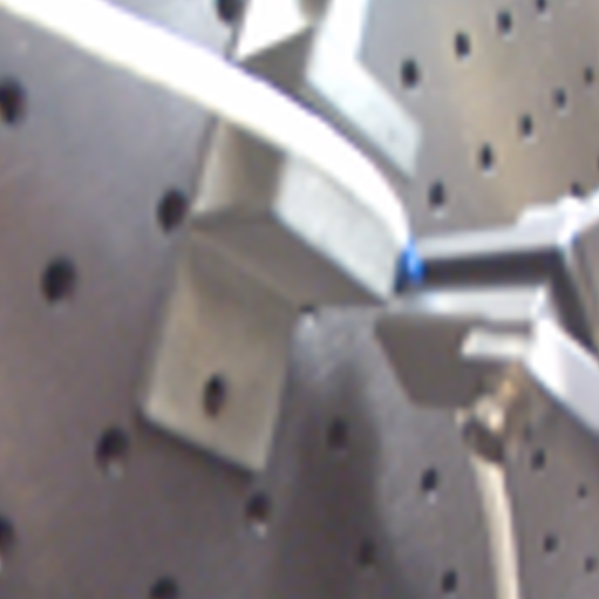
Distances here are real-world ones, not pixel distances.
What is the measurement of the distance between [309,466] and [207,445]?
1.15 inches

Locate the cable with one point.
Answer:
(98,51)

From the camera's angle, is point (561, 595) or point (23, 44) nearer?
point (23, 44)

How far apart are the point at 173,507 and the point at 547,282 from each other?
0.245 ft

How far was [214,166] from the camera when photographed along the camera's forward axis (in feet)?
0.432

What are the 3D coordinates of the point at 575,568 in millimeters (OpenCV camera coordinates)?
(100, 72, 238)

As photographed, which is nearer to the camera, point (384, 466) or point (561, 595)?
point (384, 466)

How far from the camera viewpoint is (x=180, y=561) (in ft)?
0.437

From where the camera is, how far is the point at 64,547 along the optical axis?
11.8 cm

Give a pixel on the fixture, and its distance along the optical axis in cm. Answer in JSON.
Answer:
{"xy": [275, 241], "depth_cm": 12.3}

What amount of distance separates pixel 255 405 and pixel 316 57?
0.173 ft

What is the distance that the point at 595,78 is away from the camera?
0.249 meters

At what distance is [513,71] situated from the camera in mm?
210

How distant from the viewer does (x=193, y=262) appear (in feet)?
0.434

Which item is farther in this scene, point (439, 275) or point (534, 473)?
point (534, 473)

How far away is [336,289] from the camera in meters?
0.132

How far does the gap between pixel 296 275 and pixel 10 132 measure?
0.055 m

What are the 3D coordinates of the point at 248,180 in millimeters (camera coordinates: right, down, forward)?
(-9, -16, 124)

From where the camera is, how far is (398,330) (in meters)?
0.132
